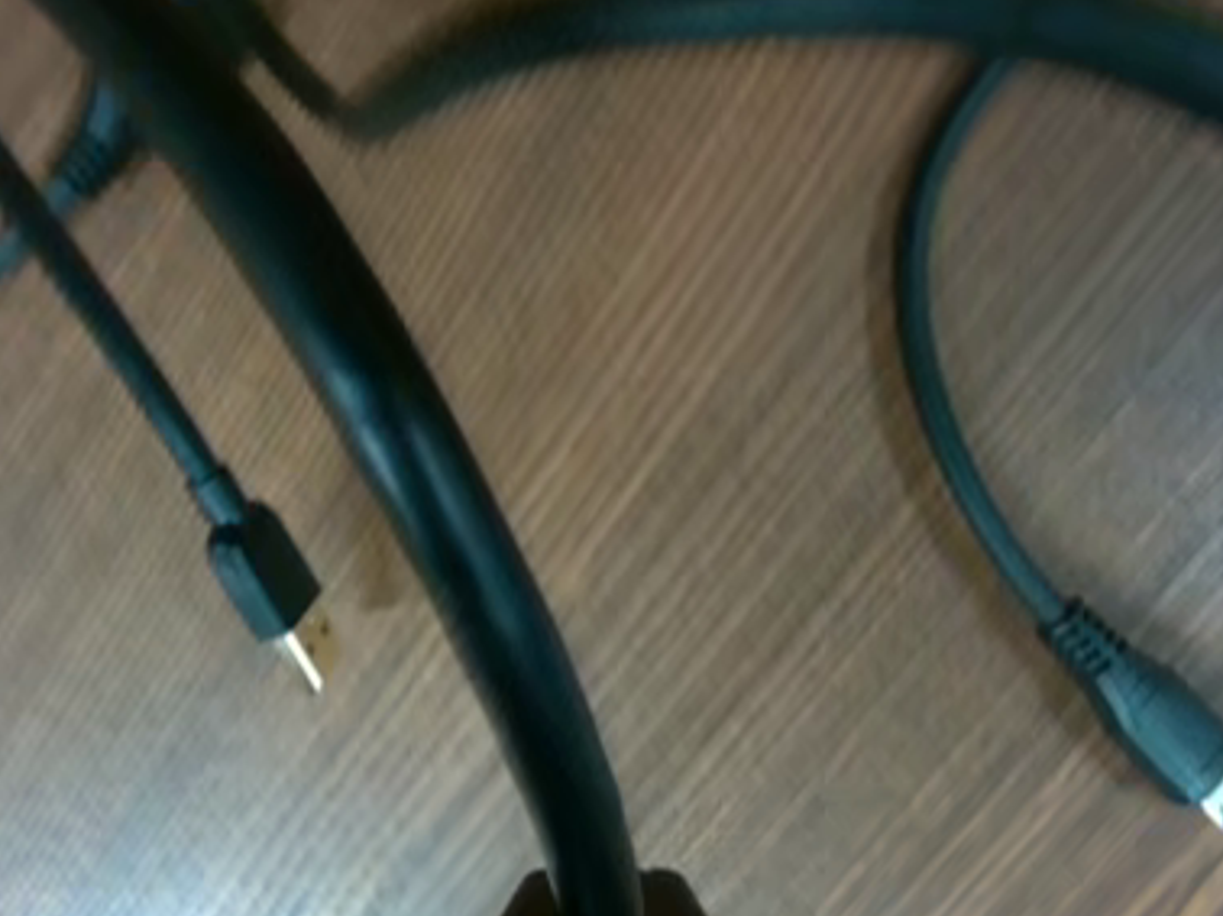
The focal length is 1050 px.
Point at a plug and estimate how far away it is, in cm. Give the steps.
Position in the image: (1169, 729)
Edges: (1119, 741), (1183, 681)
Span in pixels = sqrt((1183 - 1119)^2 + (741 - 681)^2) = 88 px
Physical span ≈ 1.5 cm
Depth = focal length * physical span / span in pixels = 1050 * 1.5 / 88 = 17.9 cm
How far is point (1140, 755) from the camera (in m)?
0.181
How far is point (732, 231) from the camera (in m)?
0.186
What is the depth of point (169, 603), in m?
0.202
